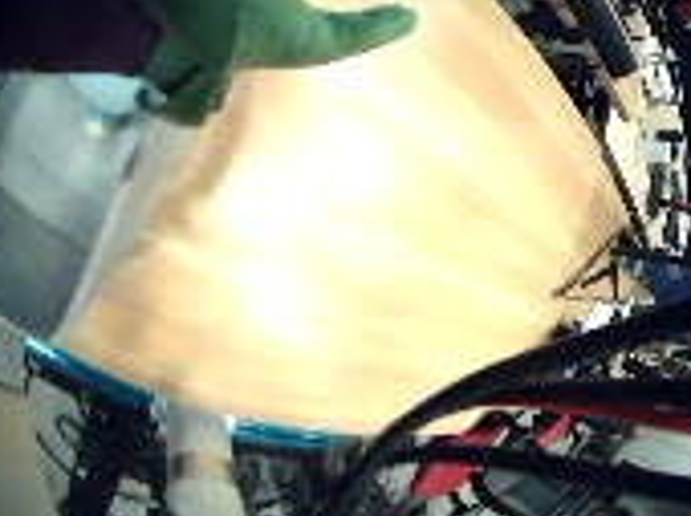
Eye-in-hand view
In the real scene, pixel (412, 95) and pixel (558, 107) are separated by 0.351m, point to point.
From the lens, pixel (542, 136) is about 0.457m away.
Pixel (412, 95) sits 0.344m from the camera.
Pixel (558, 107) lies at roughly 0.453m from the camera.
